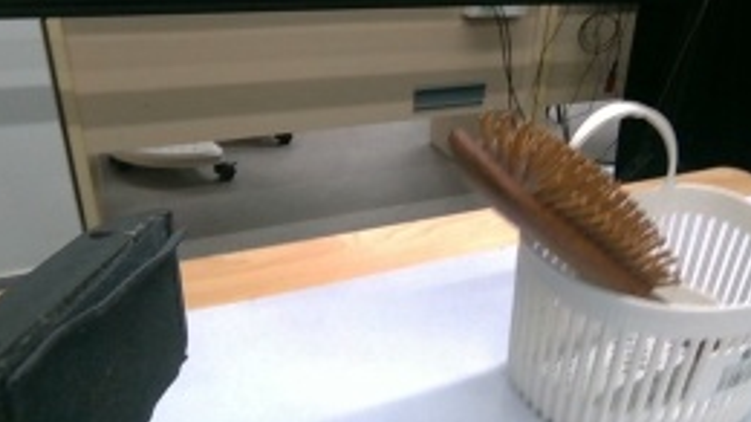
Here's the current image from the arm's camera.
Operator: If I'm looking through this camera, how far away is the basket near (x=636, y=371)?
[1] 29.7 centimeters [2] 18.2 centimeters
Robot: [1] 29.7 centimeters
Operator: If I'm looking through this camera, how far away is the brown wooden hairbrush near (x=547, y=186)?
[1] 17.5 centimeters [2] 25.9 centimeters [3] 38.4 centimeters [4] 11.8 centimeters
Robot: [2] 25.9 centimeters
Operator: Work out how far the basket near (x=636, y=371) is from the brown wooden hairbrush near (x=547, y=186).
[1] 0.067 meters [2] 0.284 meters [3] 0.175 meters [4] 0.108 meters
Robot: [4] 0.108 meters
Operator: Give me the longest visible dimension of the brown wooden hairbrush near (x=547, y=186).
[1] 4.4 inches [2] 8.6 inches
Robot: [1] 4.4 inches
